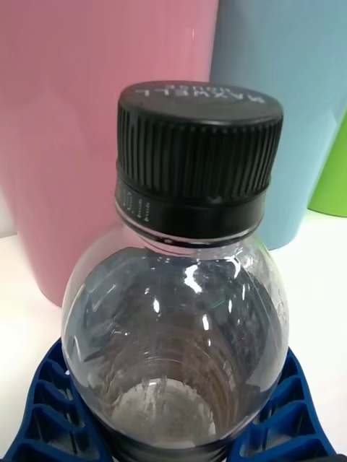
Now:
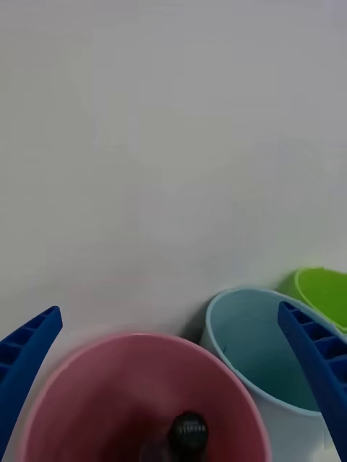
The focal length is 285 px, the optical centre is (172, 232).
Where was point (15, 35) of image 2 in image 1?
out of view
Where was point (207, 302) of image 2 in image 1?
out of view
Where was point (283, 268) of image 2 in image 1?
out of view
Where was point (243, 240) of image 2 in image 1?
out of view
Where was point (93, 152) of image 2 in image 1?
out of view
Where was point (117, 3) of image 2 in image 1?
out of view
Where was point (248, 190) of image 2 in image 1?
out of view
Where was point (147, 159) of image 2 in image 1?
out of view
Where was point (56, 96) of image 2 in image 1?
out of view
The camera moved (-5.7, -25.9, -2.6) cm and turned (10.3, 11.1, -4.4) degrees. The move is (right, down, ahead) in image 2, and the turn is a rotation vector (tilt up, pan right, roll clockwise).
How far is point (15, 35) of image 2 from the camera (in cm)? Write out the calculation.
Match in image 1: out of view, so can't triangulate
Depth ≈ 13.4 cm
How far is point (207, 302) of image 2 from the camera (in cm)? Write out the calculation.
Match in image 1: out of view, so can't triangulate
Depth ≈ 33.7 cm
